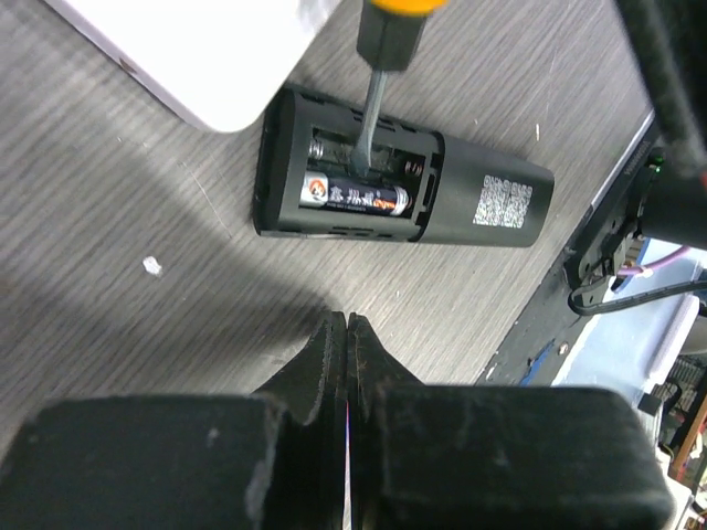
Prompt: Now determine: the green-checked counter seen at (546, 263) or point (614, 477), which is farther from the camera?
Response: not visible

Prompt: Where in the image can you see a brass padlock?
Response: brass padlock not visible

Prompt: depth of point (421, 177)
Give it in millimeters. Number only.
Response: 142

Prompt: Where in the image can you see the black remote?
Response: (398, 188)

